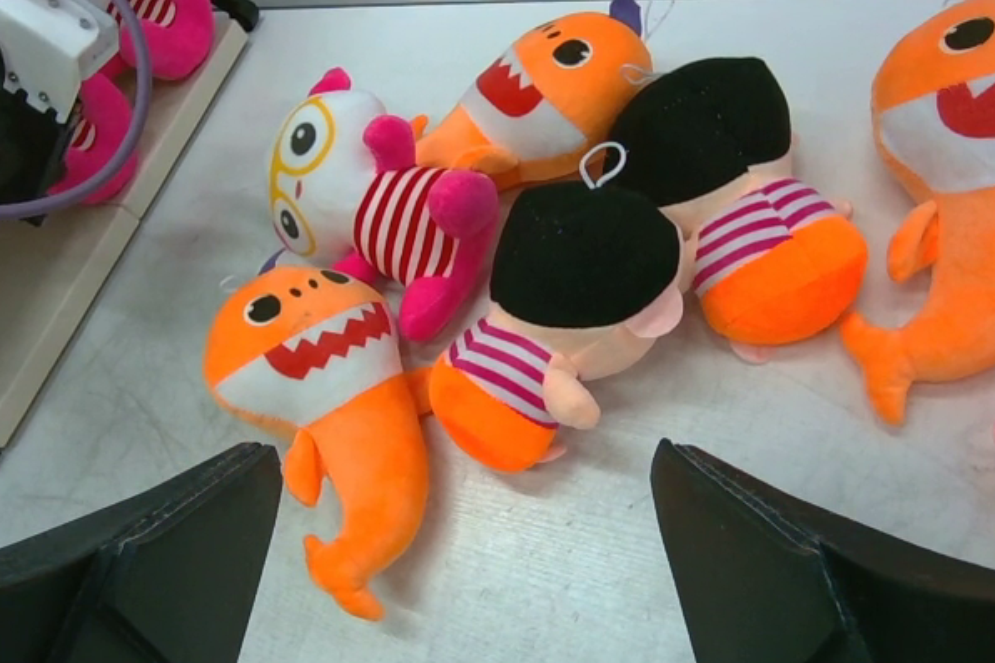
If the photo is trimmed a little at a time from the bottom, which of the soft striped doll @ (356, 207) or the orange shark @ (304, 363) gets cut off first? The orange shark.
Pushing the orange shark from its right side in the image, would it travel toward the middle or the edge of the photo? The edge.
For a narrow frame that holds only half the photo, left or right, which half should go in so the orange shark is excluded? Right.
